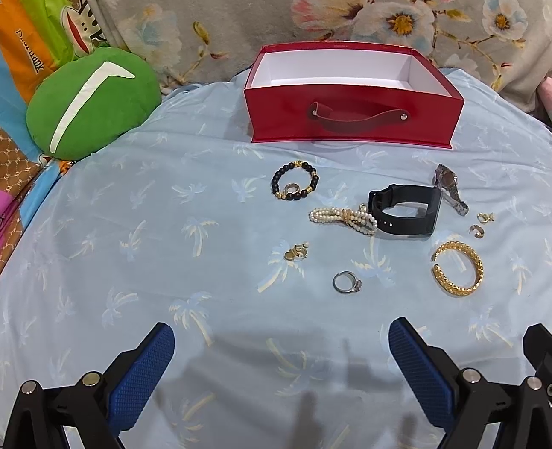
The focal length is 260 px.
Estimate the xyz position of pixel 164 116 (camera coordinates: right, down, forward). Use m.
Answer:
(-0.248, -0.245, 0.518)

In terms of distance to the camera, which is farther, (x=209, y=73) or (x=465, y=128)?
(x=209, y=73)

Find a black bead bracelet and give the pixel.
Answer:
[294, 180]

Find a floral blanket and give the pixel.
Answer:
[364,10]

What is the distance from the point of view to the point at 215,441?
0.135m

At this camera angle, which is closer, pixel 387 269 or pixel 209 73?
pixel 387 269

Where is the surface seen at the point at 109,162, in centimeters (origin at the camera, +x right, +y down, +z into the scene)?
(-32.8, -12.8, 43.4)

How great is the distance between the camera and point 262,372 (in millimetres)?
170

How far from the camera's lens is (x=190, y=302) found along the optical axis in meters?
0.217

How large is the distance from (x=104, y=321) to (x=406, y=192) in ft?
1.114

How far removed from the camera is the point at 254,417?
5.79 inches

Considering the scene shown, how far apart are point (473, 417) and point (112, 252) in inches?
13.35

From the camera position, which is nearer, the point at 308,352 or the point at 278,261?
the point at 308,352

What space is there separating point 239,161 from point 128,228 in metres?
0.174

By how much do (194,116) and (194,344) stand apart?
44.6 centimetres

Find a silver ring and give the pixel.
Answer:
(346, 283)

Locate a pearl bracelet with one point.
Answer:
[343, 219]

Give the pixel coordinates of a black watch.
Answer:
(405,216)

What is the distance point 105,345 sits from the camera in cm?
18.9

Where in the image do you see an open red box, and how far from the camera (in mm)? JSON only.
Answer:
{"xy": [354, 112], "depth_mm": 335}

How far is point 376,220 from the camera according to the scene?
24.3 cm

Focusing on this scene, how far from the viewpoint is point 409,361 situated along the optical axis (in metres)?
0.082

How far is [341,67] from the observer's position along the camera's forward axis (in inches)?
19.13
